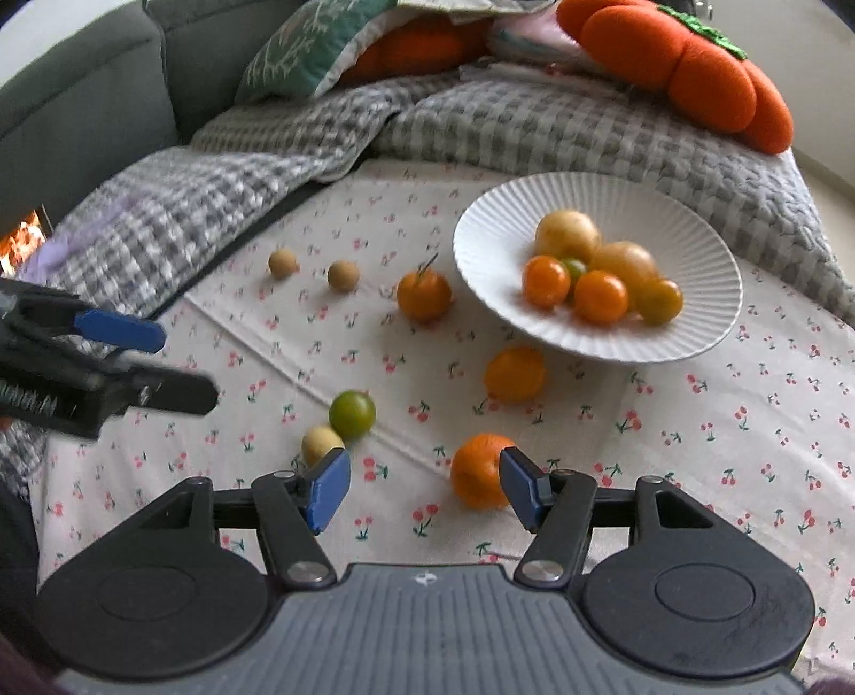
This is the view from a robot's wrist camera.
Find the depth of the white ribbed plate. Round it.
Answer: The photo places the white ribbed plate at a depth of 26 cm.
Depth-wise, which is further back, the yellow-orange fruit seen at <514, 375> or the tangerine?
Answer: Of the yellow-orange fruit seen at <514, 375> and the tangerine, the more distant from the viewpoint is the yellow-orange fruit.
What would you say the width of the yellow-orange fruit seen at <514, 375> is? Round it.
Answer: To fit around the yellow-orange fruit seen at <514, 375>, the fingers should spread 4 cm.
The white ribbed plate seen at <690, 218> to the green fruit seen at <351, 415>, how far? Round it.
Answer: The direct distance between the white ribbed plate and the green fruit seen at <351, 415> works out to 30 cm.
